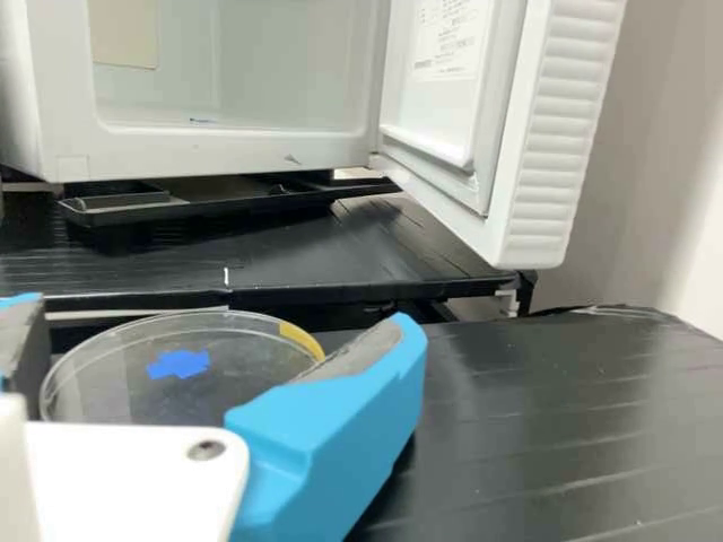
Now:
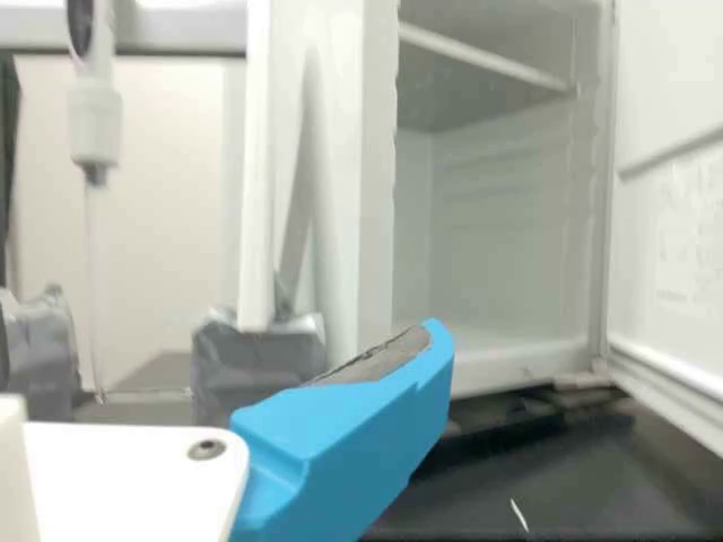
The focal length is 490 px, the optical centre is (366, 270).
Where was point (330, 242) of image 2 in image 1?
out of view
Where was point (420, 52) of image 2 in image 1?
out of view
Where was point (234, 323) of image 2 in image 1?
out of view
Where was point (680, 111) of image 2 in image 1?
out of view
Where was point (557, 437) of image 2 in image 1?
[313, 223]
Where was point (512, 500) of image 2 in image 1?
[229, 270]
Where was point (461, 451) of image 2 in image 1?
[200, 234]
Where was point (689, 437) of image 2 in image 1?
[437, 221]
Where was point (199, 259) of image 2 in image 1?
out of view
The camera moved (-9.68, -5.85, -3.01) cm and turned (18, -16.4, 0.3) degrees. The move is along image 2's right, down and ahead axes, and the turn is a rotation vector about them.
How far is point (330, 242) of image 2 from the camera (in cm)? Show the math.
Match in image 1: out of view, so can't triangulate
Estimated depth ≈ 42.0 cm
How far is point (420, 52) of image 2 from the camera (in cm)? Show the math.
Match in image 1: out of view, so can't triangulate
Estimated depth ≈ 48.0 cm
